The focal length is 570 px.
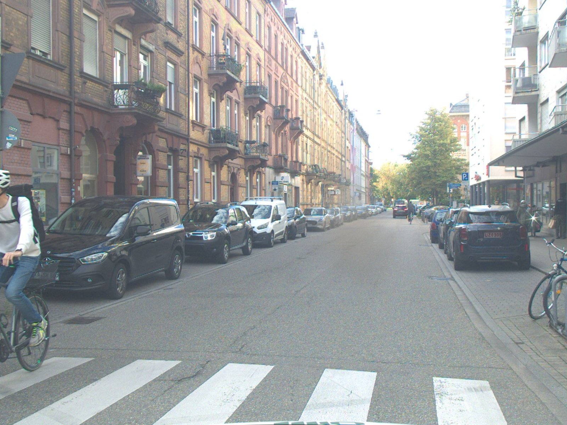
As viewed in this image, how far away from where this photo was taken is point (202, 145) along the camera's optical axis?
28149 millimetres

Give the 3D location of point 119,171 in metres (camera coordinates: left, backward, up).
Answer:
(5.97, -20.93, 1.44)

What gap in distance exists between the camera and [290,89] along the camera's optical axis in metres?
48.7

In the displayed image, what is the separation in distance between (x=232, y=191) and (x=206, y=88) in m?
7.30

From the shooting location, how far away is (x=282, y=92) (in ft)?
154

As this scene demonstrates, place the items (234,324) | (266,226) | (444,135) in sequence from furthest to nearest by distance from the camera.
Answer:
(444,135) > (266,226) > (234,324)

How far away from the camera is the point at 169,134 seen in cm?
2428

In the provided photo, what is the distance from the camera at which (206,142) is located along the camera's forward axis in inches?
1138

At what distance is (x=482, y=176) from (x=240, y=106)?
82.5 feet

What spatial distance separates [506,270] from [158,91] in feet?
42.9

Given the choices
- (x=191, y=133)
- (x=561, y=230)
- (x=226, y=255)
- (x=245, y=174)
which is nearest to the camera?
(x=226, y=255)

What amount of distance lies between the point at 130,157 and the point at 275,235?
6.26 meters

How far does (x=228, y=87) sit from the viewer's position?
102 ft

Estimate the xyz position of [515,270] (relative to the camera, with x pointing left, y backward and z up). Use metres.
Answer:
(-5.68, -13.97, -1.35)

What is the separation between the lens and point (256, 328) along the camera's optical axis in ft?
24.7

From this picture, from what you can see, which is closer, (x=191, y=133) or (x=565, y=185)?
(x=565, y=185)

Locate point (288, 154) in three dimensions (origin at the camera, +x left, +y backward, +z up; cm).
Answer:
(-39, -4852, 472)

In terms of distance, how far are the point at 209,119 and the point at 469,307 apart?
2220 cm

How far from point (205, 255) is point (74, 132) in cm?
543

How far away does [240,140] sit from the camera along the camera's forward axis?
34.4 m

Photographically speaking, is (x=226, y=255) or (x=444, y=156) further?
(x=444, y=156)

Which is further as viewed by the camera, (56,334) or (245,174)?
(245,174)

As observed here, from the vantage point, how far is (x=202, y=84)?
2850cm
